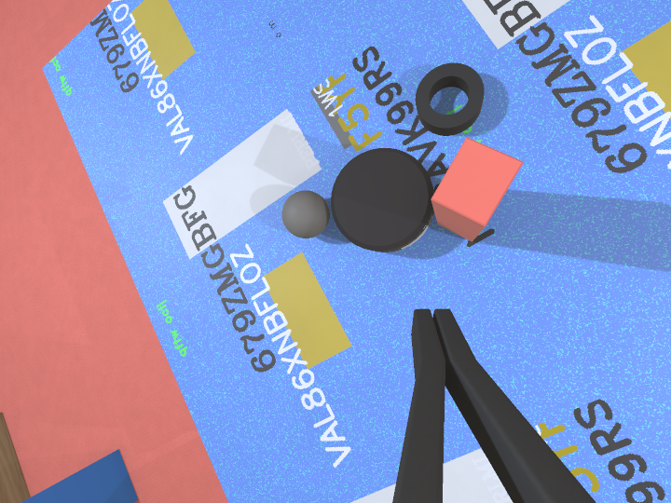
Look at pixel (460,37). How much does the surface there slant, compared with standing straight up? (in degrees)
90
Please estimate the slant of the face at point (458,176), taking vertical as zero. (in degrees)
90
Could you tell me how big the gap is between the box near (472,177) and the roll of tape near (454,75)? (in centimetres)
4.4
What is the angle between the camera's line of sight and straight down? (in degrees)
17
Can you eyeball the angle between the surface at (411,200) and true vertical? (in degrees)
90
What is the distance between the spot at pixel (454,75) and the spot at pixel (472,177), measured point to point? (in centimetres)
15.1
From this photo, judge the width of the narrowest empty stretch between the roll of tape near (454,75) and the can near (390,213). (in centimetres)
3.1
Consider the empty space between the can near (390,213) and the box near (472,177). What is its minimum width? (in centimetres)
0.6
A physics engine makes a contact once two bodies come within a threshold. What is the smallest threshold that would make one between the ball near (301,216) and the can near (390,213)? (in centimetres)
0.6
